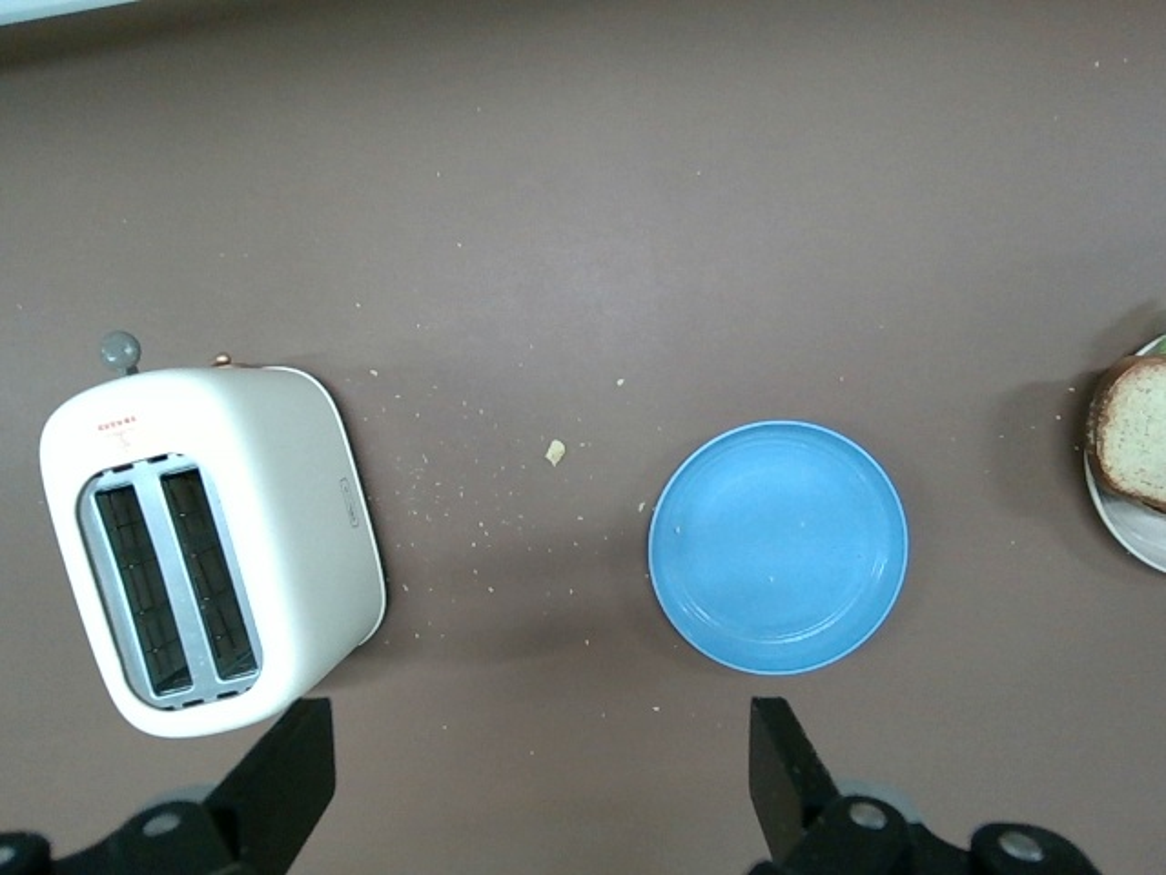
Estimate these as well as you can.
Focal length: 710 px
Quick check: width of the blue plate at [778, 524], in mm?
196
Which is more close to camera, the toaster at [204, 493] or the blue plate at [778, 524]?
toaster
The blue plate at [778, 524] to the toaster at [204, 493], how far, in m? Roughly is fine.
0.41
